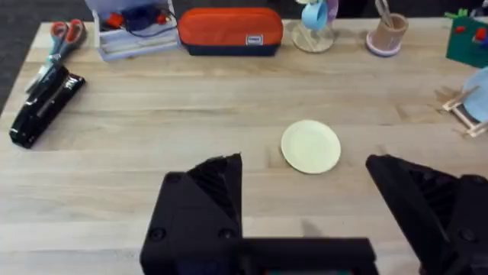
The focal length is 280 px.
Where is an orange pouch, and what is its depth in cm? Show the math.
Pixel: (228, 30)
Endpoints: (178, 31), (283, 31)
Size in pixels = 283 - 178 = 105 px
Actual size ≈ 23.3 cm
Depth = focal length · actual size / size in pixels = 280 · 23.3 / 105 = 62.1 cm
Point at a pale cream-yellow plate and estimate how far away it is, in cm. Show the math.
Pixel: (312, 147)
Endpoints: (280, 146), (341, 146)
Size in pixels = 341 - 280 = 61 px
Actual size ≈ 11.8 cm
Depth = focal length · actual size / size in pixels = 280 · 11.8 / 61 = 54.2 cm
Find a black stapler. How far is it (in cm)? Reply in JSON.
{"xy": [42, 107], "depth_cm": 55.0}
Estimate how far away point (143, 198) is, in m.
0.50
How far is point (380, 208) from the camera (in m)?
0.49
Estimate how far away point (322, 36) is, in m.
0.67
